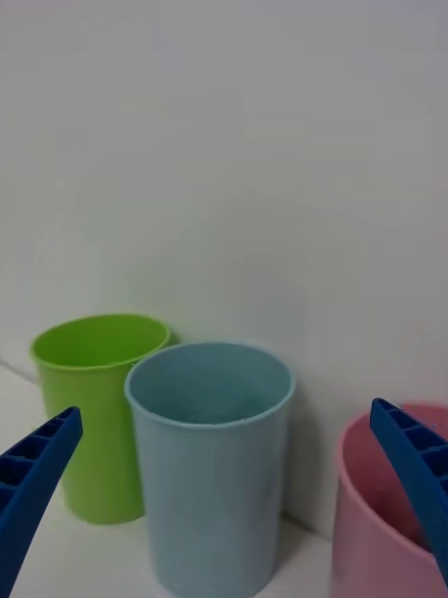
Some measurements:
Q: which one closer to camera, the point at (434, 270) or the point at (288, 549)?
A: That would be the point at (434, 270).
Q: From the camera, how far is the point at (66, 372)?
A: Close to 0.394 meters.
Q: Give me the direct distance from the point at (66, 372) to the point at (117, 374).
A: I get 0.053 meters.
Q: Work out how far the point at (52, 87) is from the camera's viewpoint.
A: Approximately 0.523 meters.
Q: What distance is there between the point at (434, 270) and the point at (72, 201)?
A: Roughly 0.482 meters in a straight line.
